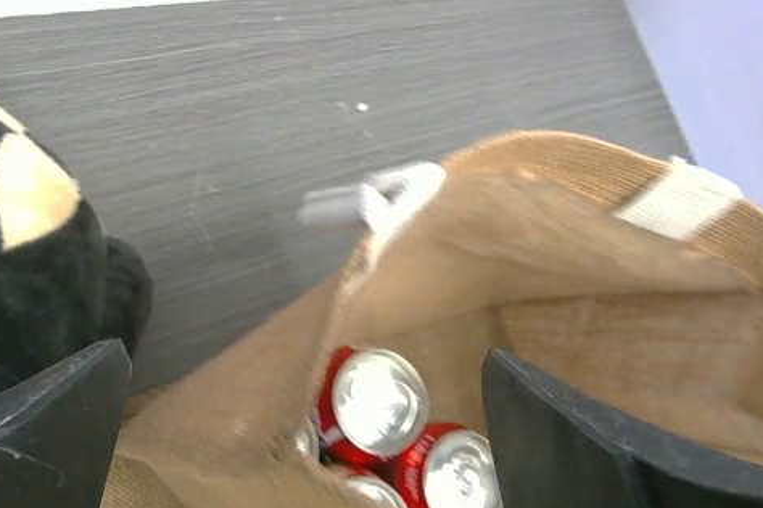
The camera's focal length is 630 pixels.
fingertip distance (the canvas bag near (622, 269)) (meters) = 0.241
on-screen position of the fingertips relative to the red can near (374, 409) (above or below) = above
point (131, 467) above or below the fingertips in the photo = below
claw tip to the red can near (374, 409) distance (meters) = 0.183
